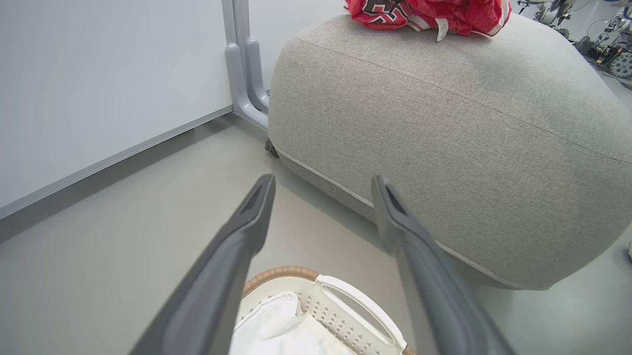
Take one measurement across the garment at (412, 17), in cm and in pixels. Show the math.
True size ~ 22.8 cm
Edge pixels: (352, 17), (508, 17)
Size in pixels = 508 - 352 = 156 px
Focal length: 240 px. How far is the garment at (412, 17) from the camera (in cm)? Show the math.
Depth = focal length * true size / size in pixels = 240 * 22.8 / 156 = 35.1 cm
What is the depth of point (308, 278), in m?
0.325
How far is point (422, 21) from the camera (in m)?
0.375
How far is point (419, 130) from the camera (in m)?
0.331
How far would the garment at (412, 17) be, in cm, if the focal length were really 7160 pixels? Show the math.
Depth = focal length * true size / size in pixels = 7160 * 22.8 / 156 = 1046.5 cm
